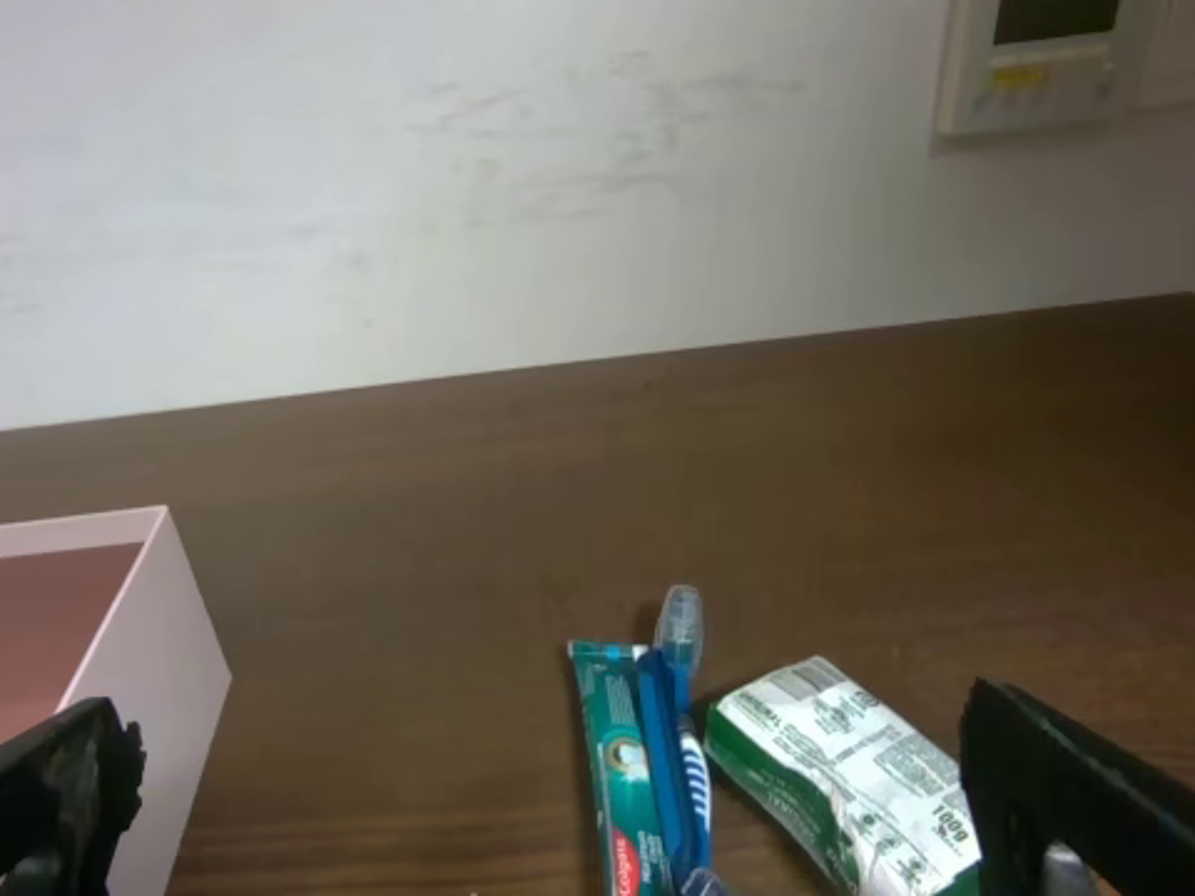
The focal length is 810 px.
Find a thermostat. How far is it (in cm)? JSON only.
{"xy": [1044, 53], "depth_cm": 53.2}
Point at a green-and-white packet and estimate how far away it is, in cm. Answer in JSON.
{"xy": [827, 757], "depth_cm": 25.4}
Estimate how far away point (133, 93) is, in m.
0.522
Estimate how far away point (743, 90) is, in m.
0.542
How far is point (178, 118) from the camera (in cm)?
53.0
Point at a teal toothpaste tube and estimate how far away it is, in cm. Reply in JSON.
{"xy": [606, 660], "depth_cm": 32.8}
